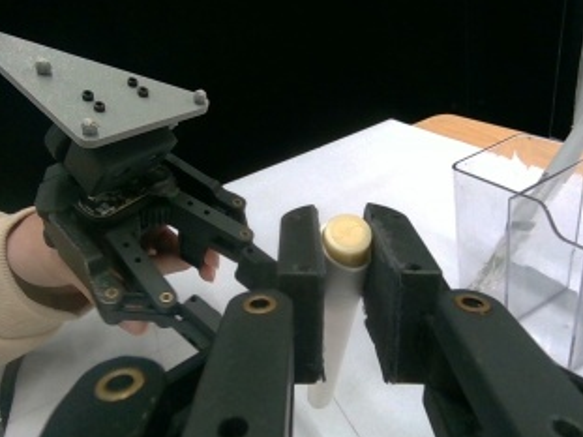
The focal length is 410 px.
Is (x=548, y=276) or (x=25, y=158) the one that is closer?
(x=548, y=276)

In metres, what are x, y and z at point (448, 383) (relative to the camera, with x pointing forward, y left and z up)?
(0.070, -0.028, -0.029)

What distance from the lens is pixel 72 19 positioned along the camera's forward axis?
3.090 feet

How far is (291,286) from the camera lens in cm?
7.7

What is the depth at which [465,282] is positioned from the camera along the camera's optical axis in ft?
0.881

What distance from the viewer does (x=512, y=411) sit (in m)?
0.048

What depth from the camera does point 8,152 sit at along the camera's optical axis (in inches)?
37.39

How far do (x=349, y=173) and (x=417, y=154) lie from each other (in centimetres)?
8.6

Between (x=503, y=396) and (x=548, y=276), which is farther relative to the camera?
(x=548, y=276)

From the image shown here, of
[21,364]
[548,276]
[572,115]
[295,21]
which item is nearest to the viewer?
[548,276]

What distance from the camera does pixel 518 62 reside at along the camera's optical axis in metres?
1.256

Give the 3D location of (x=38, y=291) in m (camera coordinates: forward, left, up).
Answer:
(0.237, 0.145, -0.042)

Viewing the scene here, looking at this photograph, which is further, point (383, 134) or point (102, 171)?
point (383, 134)

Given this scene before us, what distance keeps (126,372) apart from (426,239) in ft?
1.048

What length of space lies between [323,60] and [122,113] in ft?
3.740

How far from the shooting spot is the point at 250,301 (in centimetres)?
7.3

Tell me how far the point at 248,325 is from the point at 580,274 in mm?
180

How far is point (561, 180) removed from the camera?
0.709ft

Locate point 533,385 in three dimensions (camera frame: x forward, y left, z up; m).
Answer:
(0.052, -0.032, -0.022)

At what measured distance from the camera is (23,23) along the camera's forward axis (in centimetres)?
90.7

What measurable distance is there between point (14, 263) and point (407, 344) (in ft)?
0.759

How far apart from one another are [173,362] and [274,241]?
0.151 metres

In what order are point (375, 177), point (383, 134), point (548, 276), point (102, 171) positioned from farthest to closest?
point (383, 134), point (375, 177), point (548, 276), point (102, 171)
